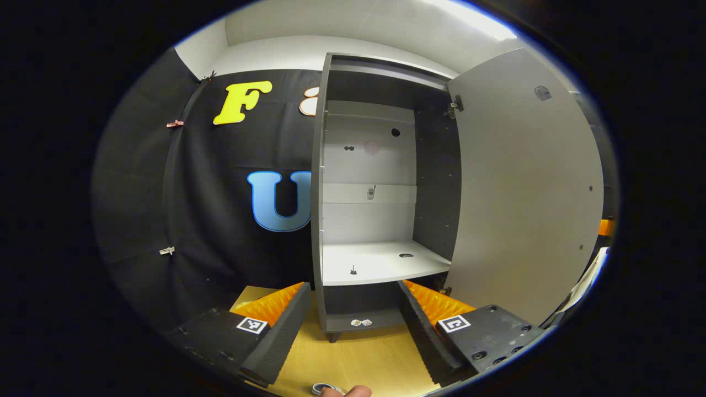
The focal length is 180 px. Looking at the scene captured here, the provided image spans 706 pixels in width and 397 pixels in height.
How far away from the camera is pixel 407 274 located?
363mm

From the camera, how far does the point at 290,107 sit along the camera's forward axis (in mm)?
711

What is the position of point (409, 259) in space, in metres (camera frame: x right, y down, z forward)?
(0.168, 0.191, 0.459)

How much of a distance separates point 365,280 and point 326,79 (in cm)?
50.7

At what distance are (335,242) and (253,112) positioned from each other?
78.4cm

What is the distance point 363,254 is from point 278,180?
0.491 metres

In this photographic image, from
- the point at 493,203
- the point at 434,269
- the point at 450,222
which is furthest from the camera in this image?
the point at 450,222

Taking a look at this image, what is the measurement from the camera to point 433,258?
0.459 m

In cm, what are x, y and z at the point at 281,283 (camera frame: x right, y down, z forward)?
(-33.7, 45.3, 71.9)

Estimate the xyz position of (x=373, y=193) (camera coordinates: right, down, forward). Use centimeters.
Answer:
(8.3, -3.2, 63.4)

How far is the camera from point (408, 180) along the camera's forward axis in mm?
659

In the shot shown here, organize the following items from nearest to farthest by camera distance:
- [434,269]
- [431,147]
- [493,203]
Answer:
[493,203], [434,269], [431,147]

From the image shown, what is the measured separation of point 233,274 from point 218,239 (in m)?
0.218

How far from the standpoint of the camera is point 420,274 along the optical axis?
365 mm

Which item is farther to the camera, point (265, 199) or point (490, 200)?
point (265, 199)

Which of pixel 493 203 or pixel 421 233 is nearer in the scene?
pixel 493 203

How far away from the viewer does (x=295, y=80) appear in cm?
70.8

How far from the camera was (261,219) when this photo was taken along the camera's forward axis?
0.695 meters

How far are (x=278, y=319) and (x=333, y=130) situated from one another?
63.9 centimetres

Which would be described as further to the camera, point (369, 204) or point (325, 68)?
point (369, 204)

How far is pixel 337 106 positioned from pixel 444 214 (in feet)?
1.909

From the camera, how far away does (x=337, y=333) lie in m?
0.379

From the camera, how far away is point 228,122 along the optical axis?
0.633 m
